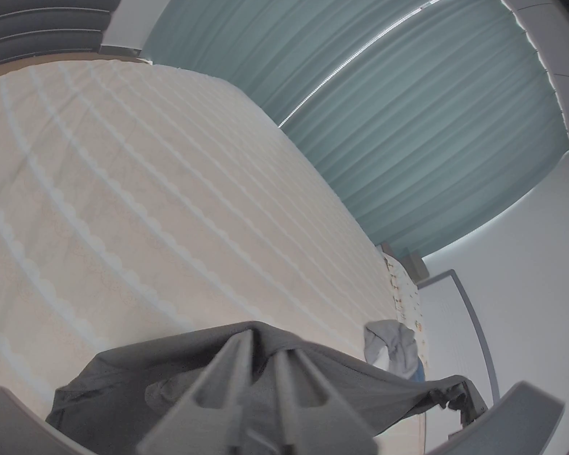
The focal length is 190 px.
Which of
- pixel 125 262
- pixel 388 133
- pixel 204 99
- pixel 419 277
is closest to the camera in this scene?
pixel 125 262

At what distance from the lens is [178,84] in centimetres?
48.5

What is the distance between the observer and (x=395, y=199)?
1424 millimetres

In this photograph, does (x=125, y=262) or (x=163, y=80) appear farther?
(x=163, y=80)

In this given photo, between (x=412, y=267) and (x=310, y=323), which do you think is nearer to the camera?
(x=310, y=323)

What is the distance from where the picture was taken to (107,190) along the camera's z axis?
186 millimetres

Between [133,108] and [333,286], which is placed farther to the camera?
[333,286]

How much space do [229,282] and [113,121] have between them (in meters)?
0.367

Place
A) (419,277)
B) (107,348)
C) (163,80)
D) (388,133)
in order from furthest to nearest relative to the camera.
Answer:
(419,277) > (388,133) > (163,80) > (107,348)

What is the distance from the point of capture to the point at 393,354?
18.20 inches

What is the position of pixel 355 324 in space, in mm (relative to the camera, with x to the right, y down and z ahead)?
(216, 282, 504)

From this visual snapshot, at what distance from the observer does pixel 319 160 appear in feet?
4.687

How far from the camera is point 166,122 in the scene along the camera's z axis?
1.137 ft

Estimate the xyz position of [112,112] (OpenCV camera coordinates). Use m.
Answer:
(-0.325, -0.236, 0.242)

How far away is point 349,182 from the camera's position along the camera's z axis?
145.7cm

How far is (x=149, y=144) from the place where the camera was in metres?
0.280

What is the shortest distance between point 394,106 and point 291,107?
73.7cm

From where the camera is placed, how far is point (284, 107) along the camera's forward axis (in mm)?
1276

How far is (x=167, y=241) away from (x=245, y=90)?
1.504 metres

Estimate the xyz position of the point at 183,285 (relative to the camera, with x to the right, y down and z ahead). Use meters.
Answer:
(-0.129, 0.074, 0.213)

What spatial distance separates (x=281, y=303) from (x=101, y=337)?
0.279 m

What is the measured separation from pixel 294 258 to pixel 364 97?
1.308 m

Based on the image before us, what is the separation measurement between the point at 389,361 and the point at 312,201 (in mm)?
616
